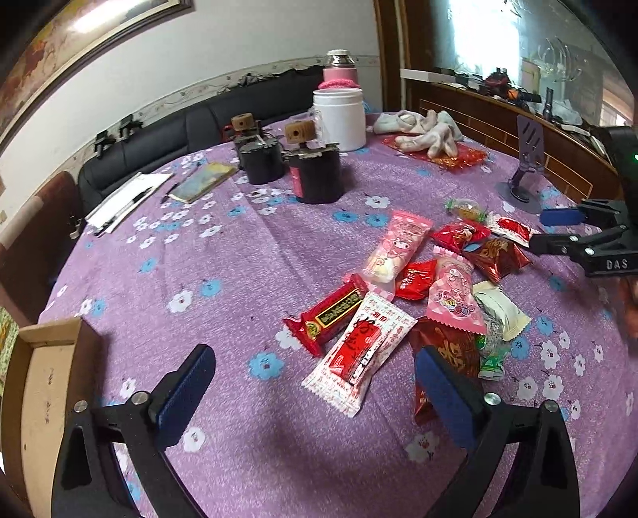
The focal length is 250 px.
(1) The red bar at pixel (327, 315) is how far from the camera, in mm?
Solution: About 156 mm from the camera.
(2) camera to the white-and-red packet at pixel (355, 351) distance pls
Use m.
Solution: 0.136 m, roughly.
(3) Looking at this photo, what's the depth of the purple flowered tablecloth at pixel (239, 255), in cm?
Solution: The depth is 22.4 cm.
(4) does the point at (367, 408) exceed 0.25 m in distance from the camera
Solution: no
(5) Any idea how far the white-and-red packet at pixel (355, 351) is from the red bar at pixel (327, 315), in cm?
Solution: Roughly 3.1 cm.
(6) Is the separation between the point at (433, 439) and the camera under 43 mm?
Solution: no
